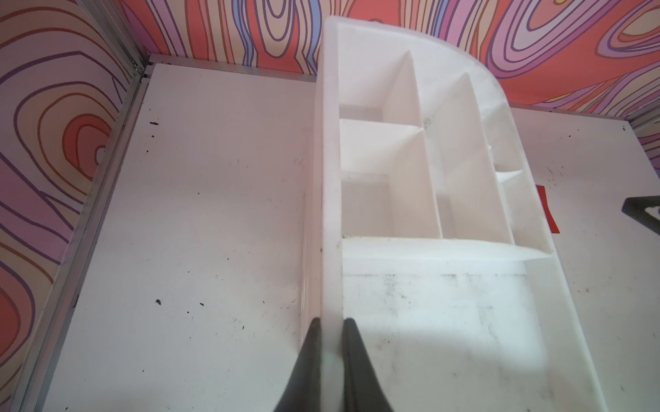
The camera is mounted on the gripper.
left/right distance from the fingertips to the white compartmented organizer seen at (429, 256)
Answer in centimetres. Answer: Right: 6.6 centimetres.
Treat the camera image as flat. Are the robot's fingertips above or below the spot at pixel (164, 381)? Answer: Above.
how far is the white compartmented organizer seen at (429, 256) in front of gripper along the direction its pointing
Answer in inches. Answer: Roughly 2.4 inches.
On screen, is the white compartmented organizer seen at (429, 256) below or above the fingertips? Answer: Above.
